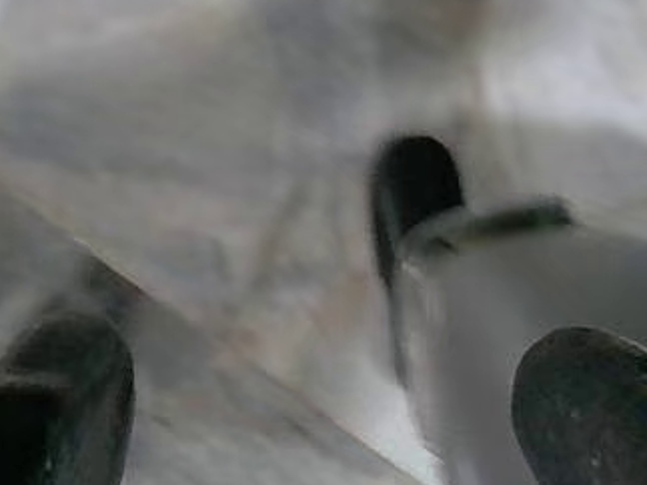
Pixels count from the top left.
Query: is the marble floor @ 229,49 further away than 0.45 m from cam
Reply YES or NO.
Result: YES.
